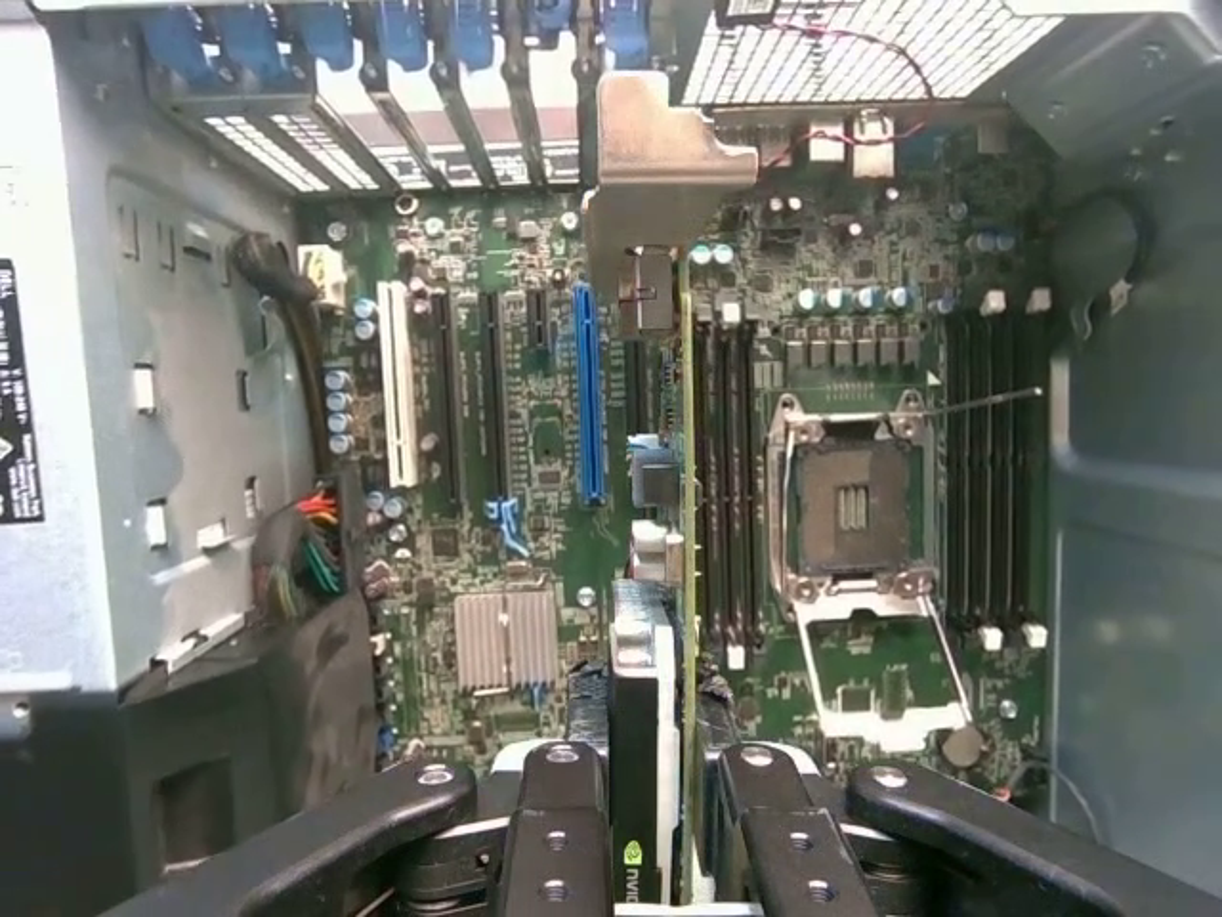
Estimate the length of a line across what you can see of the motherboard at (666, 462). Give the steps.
Actual size ≈ 30.5 cm
Edge pixels: (362, 466), (1043, 458)
Size in the image = √((1043 - 362)² + (466 - 458)²) = 681 px
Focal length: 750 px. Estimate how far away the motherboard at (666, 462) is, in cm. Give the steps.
Depth = focal length × actual size / size in the image = 750 × 30.5 / 681 = 33.6 cm
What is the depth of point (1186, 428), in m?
0.26
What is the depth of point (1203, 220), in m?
0.25
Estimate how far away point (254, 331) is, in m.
0.28
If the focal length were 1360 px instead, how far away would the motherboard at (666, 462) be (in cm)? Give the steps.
Depth = focal length × actual size / size in the image = 1360 × 30.5 / 681 = 60.9 cm
